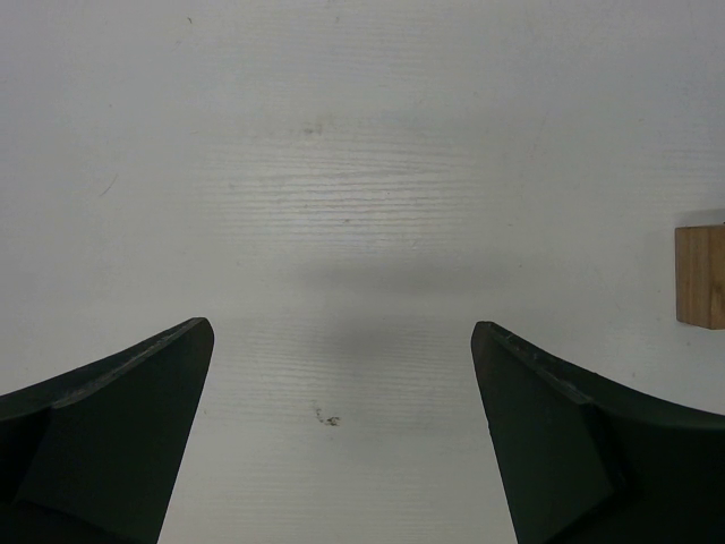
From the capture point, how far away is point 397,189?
0.277 meters

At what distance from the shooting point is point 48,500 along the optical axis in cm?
7.3

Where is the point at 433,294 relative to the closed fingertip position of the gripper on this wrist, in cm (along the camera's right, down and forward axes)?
(5.3, -0.8, 13.1)

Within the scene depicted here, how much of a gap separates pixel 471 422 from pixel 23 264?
0.312m

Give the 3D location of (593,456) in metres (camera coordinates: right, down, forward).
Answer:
(0.040, 0.030, 0.074)

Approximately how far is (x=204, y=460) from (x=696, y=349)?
0.327 m

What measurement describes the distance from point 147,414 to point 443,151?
0.227m

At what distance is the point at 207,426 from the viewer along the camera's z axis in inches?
11.52

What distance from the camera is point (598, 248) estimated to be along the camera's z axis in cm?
27.5

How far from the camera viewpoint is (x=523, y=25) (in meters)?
0.267

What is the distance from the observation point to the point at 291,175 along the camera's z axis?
27.8 centimetres

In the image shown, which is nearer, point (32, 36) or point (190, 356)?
point (190, 356)

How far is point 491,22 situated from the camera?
26.7 centimetres

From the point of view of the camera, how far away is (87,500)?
0.083 m

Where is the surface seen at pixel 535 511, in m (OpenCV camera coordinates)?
(0.040, 0.052, 0.098)

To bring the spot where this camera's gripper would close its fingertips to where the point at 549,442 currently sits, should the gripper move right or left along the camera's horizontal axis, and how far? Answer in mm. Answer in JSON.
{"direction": "right", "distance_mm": 45}

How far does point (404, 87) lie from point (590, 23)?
11.8cm

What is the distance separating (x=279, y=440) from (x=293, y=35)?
0.258m

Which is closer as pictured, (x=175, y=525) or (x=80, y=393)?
(x=80, y=393)

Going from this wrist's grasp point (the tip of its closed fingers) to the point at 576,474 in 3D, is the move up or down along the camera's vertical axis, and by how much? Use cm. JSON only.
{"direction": "down", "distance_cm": 1.9}

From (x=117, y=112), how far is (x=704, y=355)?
40.4 cm

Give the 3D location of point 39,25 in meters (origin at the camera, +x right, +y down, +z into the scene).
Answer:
(-0.202, -0.160, 0.277)

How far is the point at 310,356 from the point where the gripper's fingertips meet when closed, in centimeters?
14.3

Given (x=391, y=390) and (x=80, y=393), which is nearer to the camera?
(x=80, y=393)

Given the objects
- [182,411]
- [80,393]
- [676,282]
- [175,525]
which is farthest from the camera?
[175,525]

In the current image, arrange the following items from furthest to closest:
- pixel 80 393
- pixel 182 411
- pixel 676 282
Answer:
1. pixel 676 282
2. pixel 182 411
3. pixel 80 393

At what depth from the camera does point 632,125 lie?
269mm
